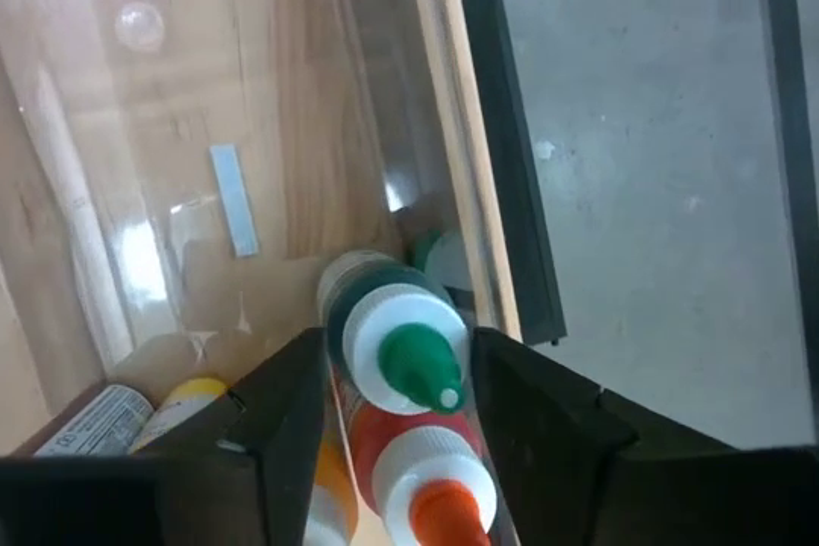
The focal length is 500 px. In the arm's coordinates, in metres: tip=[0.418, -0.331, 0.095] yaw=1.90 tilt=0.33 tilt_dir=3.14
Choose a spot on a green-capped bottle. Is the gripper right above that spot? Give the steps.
Green-capped bottle: at (399, 348)
Where the gripper would land: (408, 356)
Offset right in the image ≈ -0.003 m
Offset up in the image ≈ 0.003 m
Image right, in the arm's axes = (cos(yaw), sin(yaw)) = (cos(1.90), sin(1.90)) = (-0.323, 0.946)
Image up, in the arm's axes = (-sin(yaw), cos(yaw)) = (-0.946, -0.323)
Move = offset right × image right + offset up × image up = -0.003 × (-0.323, 0.946) + 0.003 × (-0.946, -0.323) = (-0.002, -0.004) m
Goal = tip + move = (0.418, -0.331) + (-0.002, -0.004) = (0.416, -0.335) m
Length of the move = √((-0.002)² + (-0.004)²) = 0.004 m
Lined up (within 0.02 m)? 0.004 < 0.02, so yes
